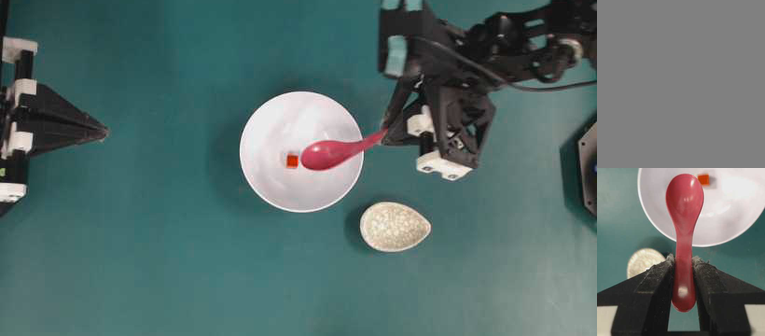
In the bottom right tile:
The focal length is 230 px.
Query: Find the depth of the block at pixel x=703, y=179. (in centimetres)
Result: Looking through the camera, the block at pixel x=703, y=179 is about 30.0 cm away.
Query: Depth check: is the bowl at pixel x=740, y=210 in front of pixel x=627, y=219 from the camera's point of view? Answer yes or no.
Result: Yes
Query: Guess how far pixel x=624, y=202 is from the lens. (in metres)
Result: The camera is separated from pixel x=624, y=202 by 0.356 m.
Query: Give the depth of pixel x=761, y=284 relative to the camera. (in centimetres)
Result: Measured from the camera, pixel x=761, y=284 is 31.0 cm away.
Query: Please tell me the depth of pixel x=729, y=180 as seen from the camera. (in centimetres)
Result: The range from the camera to pixel x=729, y=180 is 30.7 cm.
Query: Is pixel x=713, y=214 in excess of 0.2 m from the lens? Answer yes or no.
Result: Yes
